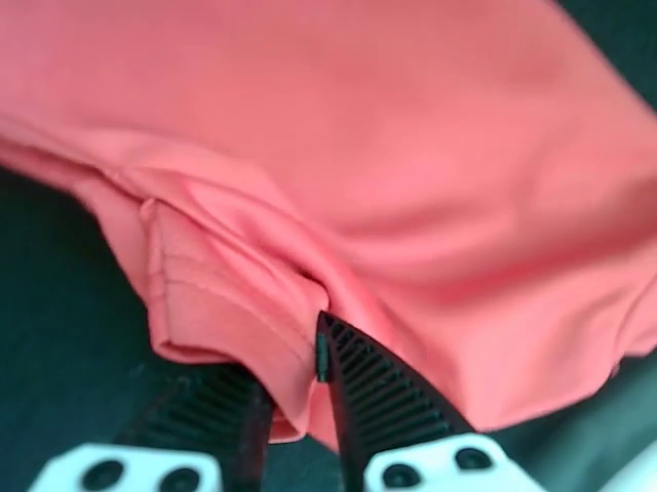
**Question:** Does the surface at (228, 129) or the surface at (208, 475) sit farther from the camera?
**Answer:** the surface at (228, 129)

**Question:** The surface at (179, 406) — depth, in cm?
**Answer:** 8.7 centimetres

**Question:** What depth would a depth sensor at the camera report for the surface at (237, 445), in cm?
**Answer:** 7.9 centimetres

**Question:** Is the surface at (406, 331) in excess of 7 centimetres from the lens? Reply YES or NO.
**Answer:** YES

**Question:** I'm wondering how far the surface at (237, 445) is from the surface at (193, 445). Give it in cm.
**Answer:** 0.7 centimetres

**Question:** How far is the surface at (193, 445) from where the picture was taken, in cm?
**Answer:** 7.8 centimetres

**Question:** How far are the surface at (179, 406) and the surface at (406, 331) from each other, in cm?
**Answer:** 8.2 centimetres

